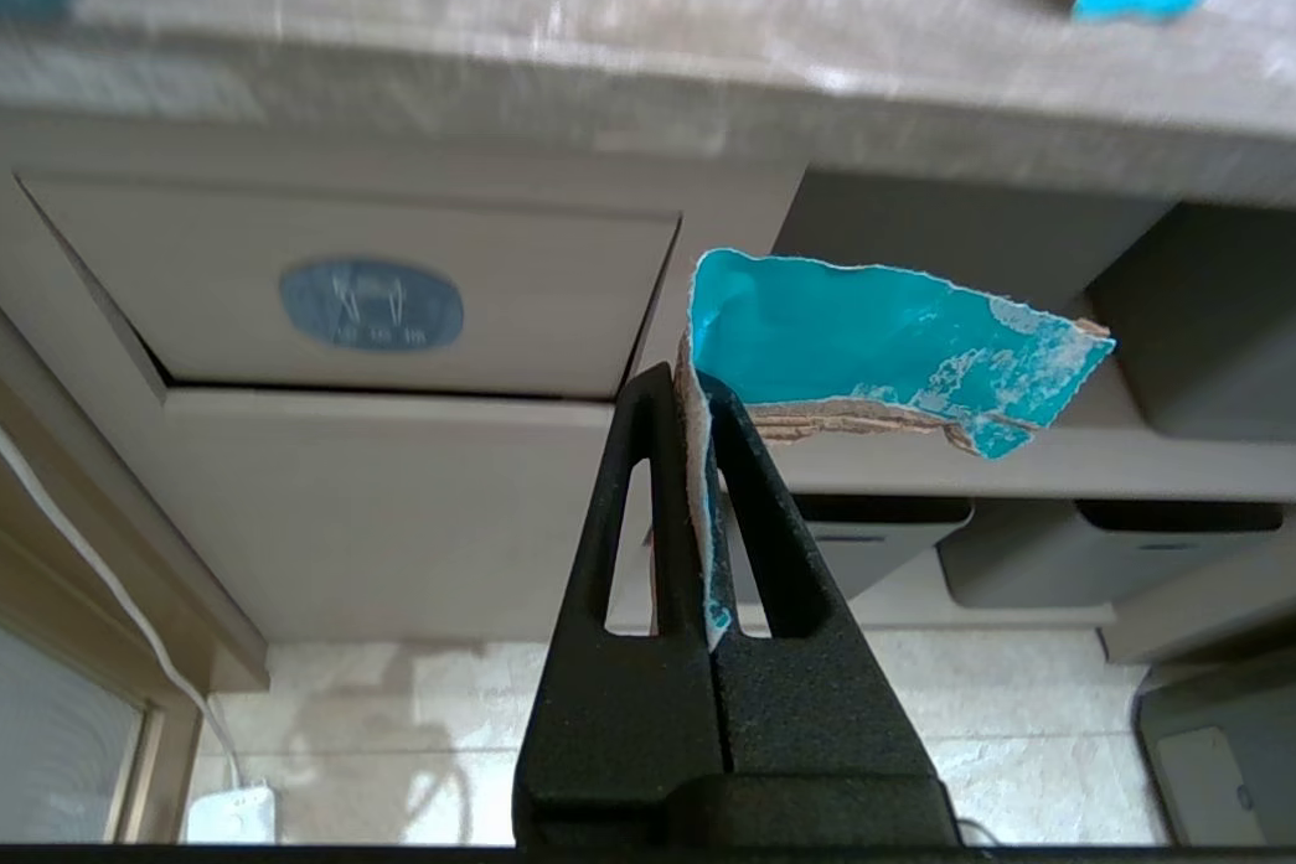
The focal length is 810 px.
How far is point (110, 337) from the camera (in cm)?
46.2
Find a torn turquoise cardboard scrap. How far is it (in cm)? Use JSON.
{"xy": [812, 332], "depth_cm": 11.7}
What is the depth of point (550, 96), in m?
0.286
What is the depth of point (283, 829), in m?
0.905
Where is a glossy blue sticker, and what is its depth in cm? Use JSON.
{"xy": [366, 304], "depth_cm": 46.4}
